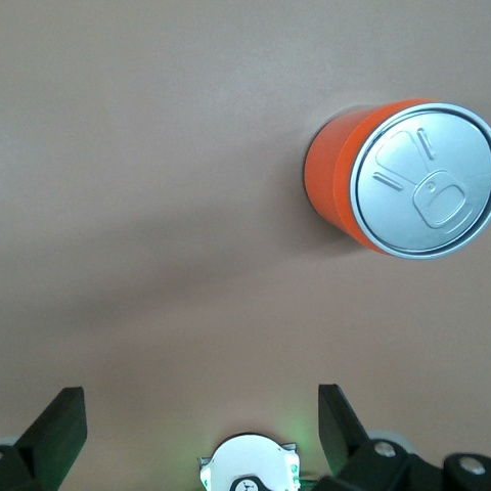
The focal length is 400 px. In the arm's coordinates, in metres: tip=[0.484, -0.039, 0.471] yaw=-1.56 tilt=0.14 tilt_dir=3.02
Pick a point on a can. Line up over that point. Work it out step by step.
Can: pixel (406, 174)
Spot straight below the gripper: (223, 210)
Error right in the image ≈ 0.196 m
Error up in the image ≈ 0.069 m
Image right, in the arm's axes = (cos(yaw), sin(yaw)) = (cos(-1.56), sin(-1.56)) = (0.011, -1.000)
Image up, in the arm's axes = (-sin(yaw), cos(yaw)) = (1.000, 0.011)
Move = error right × image right + error up × image up = 0.196 × (0.011, -1.000) + 0.069 × (1.000, 0.011) = (0.071, -0.195) m
Target = tip + move = (0.484, -0.039) + (0.071, -0.195) = (0.555, -0.234) m
Length of the move = √(0.071² + (-0.195)²) = 0.208 m
Lined up to begin with (within 0.02 m)? 0.208 ≥ 0.02, so no
